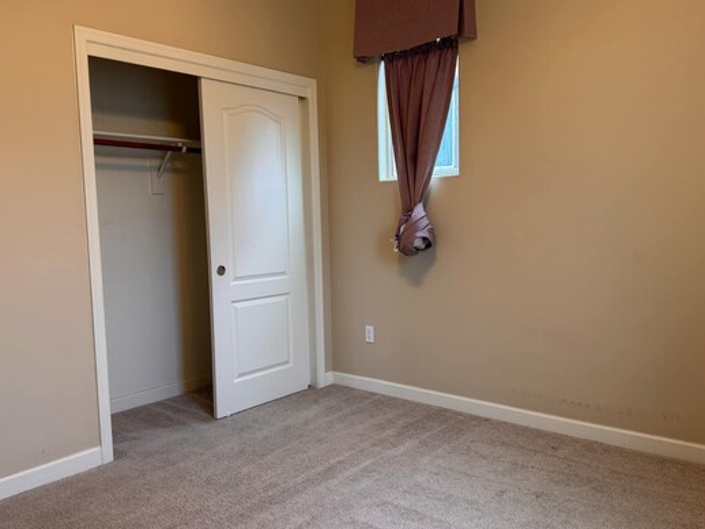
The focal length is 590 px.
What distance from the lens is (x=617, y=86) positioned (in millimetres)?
2867

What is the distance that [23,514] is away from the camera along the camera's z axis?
245 centimetres

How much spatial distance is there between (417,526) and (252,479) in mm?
848

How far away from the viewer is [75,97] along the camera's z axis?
277 centimetres

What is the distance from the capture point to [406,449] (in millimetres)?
3015

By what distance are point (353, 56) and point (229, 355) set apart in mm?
2091

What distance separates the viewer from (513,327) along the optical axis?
10.9 ft

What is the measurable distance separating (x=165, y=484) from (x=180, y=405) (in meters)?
1.18

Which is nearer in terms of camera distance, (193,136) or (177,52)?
(177,52)

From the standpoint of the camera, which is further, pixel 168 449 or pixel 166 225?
pixel 166 225

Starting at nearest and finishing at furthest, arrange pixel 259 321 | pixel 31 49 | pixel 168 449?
pixel 31 49, pixel 168 449, pixel 259 321

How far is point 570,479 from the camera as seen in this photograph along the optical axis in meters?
2.63

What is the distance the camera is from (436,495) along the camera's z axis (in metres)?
2.51

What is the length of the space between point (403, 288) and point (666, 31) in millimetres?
1994

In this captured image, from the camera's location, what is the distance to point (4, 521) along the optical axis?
2.40 meters

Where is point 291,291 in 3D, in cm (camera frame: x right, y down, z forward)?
(-41, 18, 397)

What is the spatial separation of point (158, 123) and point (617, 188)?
2.85 metres

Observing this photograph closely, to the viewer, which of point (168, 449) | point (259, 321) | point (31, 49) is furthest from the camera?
point (259, 321)

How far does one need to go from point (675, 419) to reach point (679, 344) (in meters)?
0.37

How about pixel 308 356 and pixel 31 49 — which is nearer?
pixel 31 49

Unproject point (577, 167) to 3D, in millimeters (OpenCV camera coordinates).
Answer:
(1166, -500, 3017)

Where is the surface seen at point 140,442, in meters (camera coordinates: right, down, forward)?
(-1.16, 0.97, 3.21)

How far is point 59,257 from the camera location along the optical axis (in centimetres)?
275
